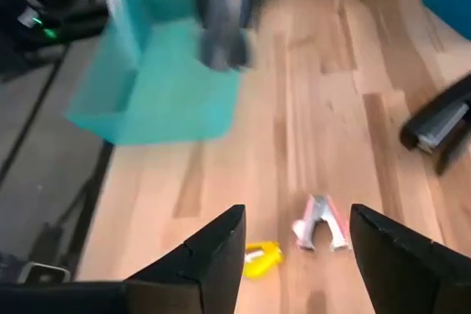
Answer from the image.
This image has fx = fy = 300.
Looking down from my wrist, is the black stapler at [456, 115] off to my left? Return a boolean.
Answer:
false
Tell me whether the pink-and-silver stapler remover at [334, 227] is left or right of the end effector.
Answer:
right
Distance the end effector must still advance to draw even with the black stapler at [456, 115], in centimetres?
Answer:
17.7cm
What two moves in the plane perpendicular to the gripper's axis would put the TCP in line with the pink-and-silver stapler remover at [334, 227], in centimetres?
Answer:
4.1cm to the right, 8.5cm down
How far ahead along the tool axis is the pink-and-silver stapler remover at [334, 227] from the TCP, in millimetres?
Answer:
127mm
